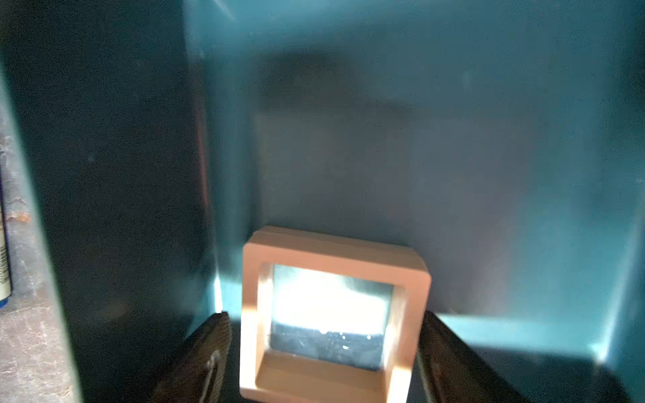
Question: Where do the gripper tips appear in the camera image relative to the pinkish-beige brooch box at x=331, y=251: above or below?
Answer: In the camera image, the gripper tips are below the pinkish-beige brooch box at x=331, y=251.

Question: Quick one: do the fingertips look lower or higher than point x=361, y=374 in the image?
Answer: In the image, the fingertips appear higher than point x=361, y=374.

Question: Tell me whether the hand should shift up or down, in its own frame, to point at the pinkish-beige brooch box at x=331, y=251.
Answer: It's up.

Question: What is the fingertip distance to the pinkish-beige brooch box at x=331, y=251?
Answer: The gap is 0.032 m.

